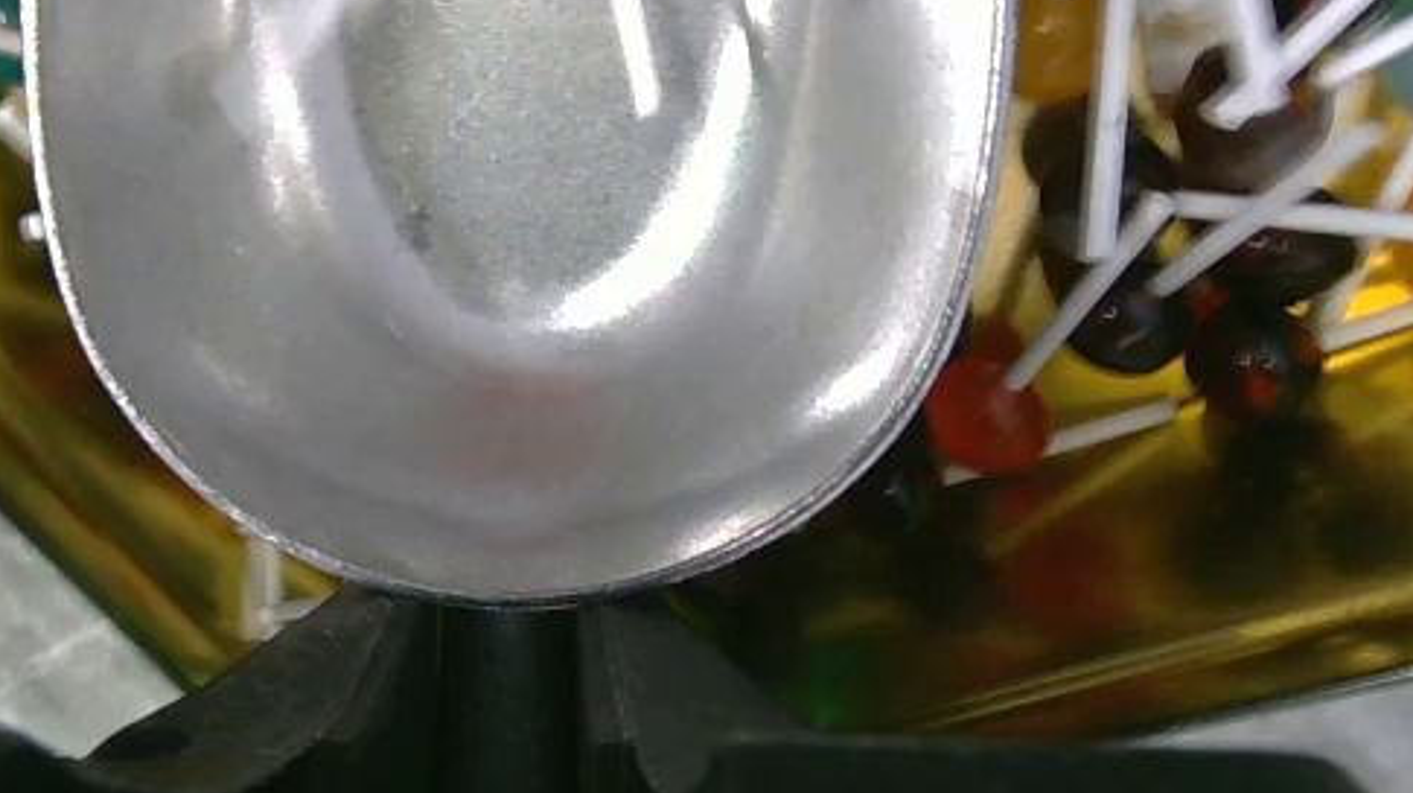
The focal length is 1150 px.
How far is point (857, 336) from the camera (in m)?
0.104
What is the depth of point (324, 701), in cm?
8.4
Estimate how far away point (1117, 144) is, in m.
0.115
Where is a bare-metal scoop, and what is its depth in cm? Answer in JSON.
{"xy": [493, 336], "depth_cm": 12.1}
